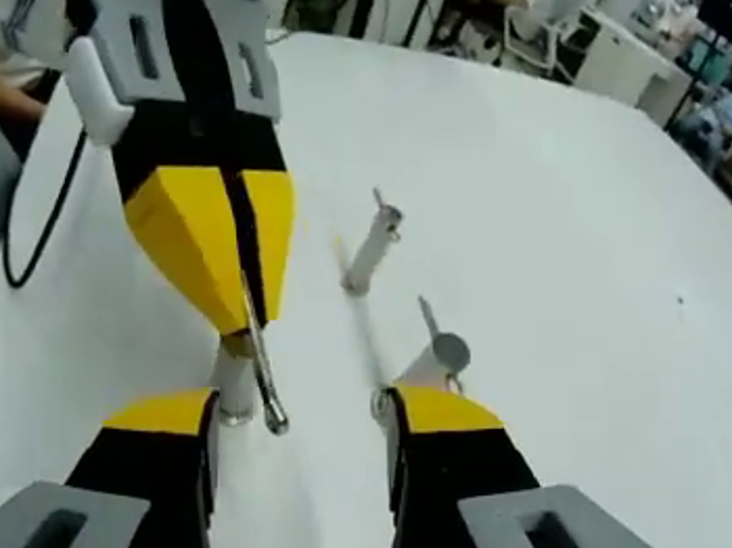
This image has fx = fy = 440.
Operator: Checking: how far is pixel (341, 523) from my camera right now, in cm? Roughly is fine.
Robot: Close to 18 cm.
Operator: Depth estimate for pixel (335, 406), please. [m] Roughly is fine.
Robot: About 0.22 m.
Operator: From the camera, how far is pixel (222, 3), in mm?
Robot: Roughly 138 mm.
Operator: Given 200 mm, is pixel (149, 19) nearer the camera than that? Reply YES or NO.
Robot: YES
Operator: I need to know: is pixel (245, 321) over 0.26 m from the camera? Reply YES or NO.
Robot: NO
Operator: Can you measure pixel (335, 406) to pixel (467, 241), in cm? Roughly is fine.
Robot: About 18 cm, straight-line.
